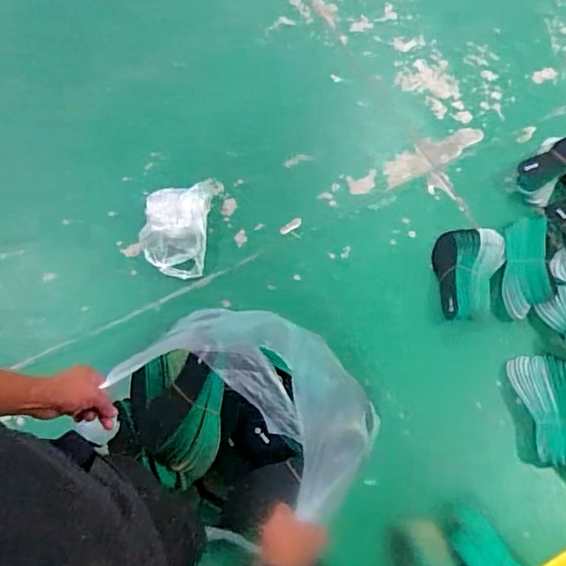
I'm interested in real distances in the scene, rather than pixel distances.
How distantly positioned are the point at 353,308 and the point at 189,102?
1.02 meters

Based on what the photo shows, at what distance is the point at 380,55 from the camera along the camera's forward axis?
201.2 centimetres

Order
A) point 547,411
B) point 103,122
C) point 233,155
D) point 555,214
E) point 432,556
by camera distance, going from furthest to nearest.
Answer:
point 103,122 > point 233,155 > point 555,214 > point 547,411 > point 432,556

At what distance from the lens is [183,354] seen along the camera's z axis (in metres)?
1.04

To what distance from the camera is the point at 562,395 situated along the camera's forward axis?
144.7 centimetres

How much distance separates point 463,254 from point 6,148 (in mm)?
1532

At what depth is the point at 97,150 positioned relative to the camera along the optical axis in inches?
76.14

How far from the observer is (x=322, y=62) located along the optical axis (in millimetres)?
2009

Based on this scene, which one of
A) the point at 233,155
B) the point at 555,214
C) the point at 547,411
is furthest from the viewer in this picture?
the point at 233,155

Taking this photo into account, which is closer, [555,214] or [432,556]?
[432,556]

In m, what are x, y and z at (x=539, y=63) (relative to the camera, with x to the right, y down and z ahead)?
(0.927, -0.794, 1.998)

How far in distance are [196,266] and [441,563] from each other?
989mm

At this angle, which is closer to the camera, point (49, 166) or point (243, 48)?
point (49, 166)

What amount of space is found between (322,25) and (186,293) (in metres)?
1.19

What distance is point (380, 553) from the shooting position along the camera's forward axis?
1258mm

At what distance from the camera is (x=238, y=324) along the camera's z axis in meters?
1.19

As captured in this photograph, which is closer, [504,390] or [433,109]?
[504,390]

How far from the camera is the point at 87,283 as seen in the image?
161.8 cm

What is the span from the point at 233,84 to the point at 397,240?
0.88 meters

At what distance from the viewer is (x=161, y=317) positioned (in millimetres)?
1605

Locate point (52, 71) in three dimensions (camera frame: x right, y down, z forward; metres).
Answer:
(-0.889, -0.814, 2.131)

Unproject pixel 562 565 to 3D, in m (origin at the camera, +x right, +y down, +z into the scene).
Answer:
(0.683, 0.691, 1.352)

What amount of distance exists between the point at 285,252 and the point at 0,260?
2.679 ft
